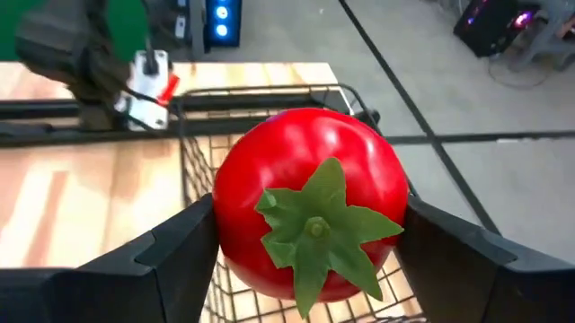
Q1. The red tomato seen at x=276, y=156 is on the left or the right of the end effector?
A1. left

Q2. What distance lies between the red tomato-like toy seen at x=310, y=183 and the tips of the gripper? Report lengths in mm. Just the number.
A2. 31

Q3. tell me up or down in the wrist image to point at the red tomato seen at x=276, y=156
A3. up

